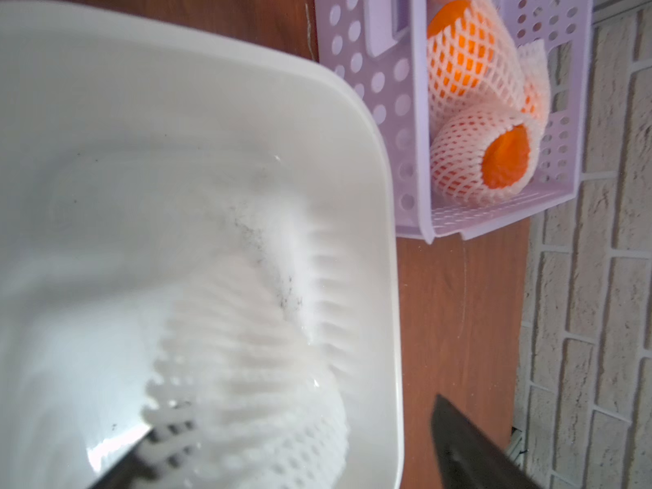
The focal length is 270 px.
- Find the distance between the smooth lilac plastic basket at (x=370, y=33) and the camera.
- 140mm.
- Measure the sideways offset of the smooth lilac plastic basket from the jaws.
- Right: 29mm.
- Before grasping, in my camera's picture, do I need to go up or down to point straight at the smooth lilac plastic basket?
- Up.
